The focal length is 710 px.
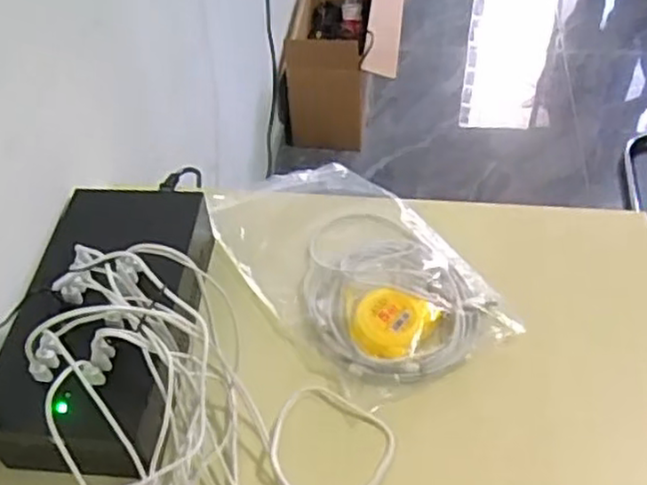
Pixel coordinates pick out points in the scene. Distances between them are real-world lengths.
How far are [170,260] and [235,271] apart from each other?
0.445ft

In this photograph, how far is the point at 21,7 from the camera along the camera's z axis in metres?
1.12

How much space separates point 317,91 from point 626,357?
3.932ft

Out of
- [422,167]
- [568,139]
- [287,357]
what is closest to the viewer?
[287,357]

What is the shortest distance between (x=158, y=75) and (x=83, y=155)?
20.4cm

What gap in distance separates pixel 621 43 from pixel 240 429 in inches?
85.01

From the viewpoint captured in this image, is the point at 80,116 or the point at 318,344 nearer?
the point at 318,344

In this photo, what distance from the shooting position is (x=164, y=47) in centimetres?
128.2

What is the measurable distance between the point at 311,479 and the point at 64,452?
0.23m

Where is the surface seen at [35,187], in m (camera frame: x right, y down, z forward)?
(-0.527, -0.100, 1.272)

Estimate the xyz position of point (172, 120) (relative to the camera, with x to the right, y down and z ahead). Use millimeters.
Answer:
(-292, -237, 1362)

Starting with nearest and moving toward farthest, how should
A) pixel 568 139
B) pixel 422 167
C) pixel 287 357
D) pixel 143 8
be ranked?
pixel 287 357 < pixel 143 8 < pixel 422 167 < pixel 568 139

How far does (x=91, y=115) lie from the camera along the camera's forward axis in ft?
4.20

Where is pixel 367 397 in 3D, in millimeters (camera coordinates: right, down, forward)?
(39, 139, 636)

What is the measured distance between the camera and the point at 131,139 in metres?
1.34

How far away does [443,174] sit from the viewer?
1.77 meters

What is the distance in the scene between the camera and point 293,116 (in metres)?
1.84

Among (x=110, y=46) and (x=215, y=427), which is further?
(x=110, y=46)

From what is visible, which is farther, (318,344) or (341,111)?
(341,111)

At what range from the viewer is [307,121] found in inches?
73.38

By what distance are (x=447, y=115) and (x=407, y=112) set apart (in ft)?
0.56

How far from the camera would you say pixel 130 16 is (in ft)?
3.97

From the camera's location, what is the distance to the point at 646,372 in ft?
2.31
